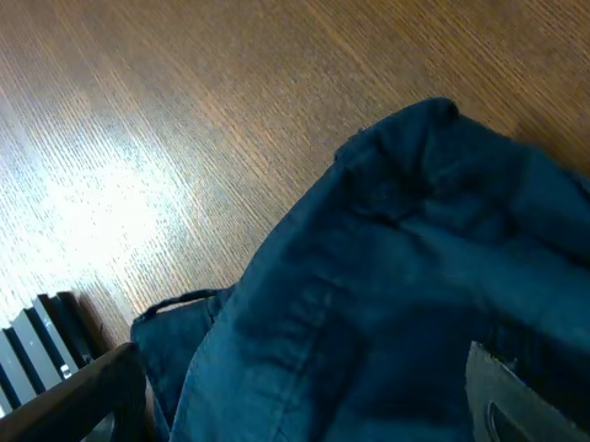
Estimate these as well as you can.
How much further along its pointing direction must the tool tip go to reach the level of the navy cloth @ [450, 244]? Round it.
Roughly 8 cm.
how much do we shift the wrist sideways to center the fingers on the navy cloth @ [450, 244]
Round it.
6 cm to the right to line up with the navy cloth @ [450, 244].
